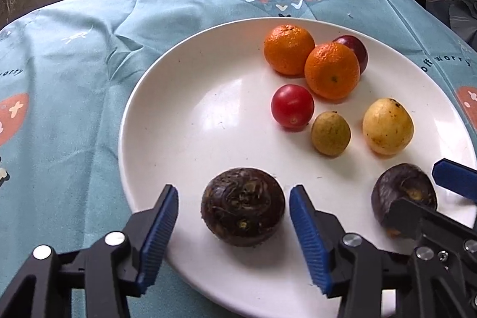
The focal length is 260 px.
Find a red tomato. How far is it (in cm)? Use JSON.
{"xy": [292, 105], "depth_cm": 16.8}
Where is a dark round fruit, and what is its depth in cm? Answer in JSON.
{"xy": [243, 212], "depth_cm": 11.6}
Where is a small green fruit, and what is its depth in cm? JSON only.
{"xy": [330, 134], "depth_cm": 15.4}
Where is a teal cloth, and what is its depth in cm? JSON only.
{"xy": [35, 59], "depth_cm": 23.7}
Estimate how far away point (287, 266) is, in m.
0.116
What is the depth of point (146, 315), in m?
0.103
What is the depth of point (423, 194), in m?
0.116
